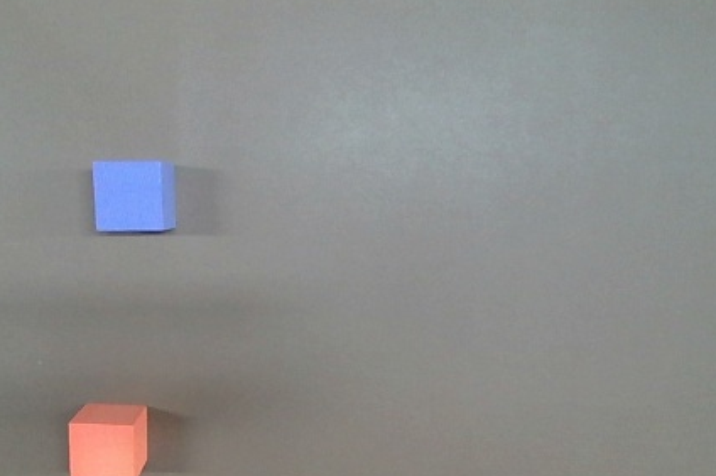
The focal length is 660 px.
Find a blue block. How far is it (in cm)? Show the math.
Pixel: (134, 189)
Edge pixels: (95, 196), (174, 196)
Span in pixels = 174 - 95 = 79 px
Physical span ≈ 6.8 cm
Distance = focal length · physical span / span in pixels = 660 · 6.8 / 79 = 56.8 cm
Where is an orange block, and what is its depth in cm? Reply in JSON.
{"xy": [108, 434], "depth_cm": 61.1}
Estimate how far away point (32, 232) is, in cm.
63.4
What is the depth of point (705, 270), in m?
0.634
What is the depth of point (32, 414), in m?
0.672
